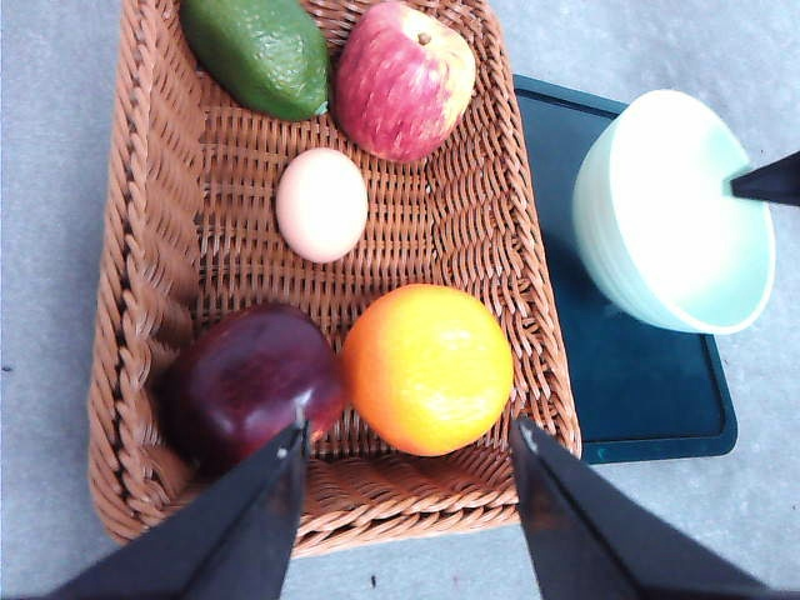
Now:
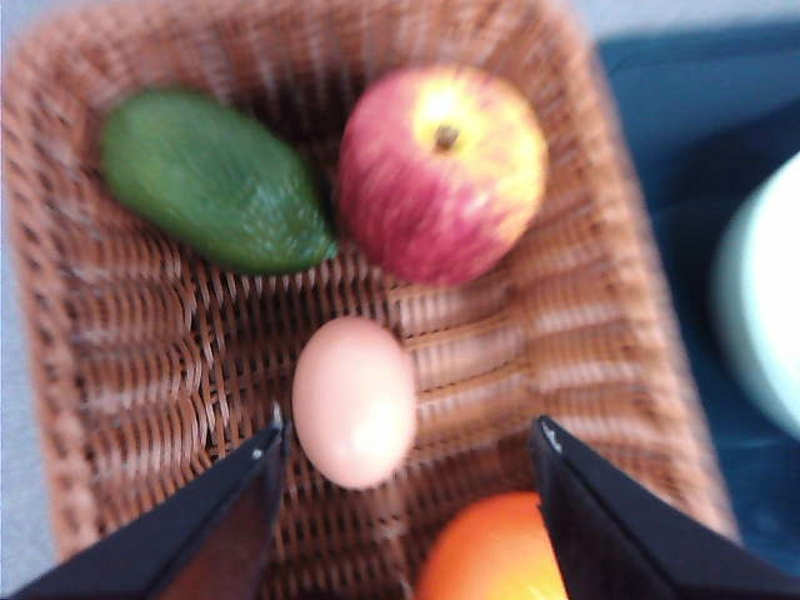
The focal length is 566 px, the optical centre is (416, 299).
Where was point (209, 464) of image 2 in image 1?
[194, 232]
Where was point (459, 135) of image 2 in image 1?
[430, 40]
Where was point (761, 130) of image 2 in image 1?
hidden
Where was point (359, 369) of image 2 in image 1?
[336, 172]
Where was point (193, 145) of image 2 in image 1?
out of view
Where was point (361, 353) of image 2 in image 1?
[339, 164]
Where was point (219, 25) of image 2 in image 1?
out of view
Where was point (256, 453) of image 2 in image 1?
on the gripper
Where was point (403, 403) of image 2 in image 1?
[361, 207]
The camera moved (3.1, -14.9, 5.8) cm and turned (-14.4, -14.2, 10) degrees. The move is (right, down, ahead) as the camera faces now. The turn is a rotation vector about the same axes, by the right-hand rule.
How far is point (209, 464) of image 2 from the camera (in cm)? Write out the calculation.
Same point in image 1: (194, 232)
Lens distortion: small
Without the rotation = (194, 232) rotated by (14.4, 14.2, -10) degrees = (317, 118)
Parallax in y = 118 - 464 = -346 px
Pixels from centre = 118 - 299 = -181 px
Depth = (focal length * move down - pixels from centre * move ahead) / parallax = (566 * (-14.9) - (-181) * 5.8) / (-346) = (-8433.4 - (-1049.8)) / (-346) = -7383.6 / (-346) = 21.3 cm
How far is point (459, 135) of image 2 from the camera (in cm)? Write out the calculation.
Same point in image 1: (430, 40)
Lens distortion: small
Without the rotation = (430, 40) rotated by (14.4, 14.2, -10) degrees = (519, -183)
Parallax in y = -183 - 135 = -318 px
Pixels from centre = -183 - 299 = -482 px
Depth = (focal length * move down - pixels from centre * move ahead) / parallax = (566 * (-14.9) - (-482) * 5.8) / (-318) = (-8433.4 - (-2795.6)) / (-318) = -5637.8 / (-318) = 17.7 cm
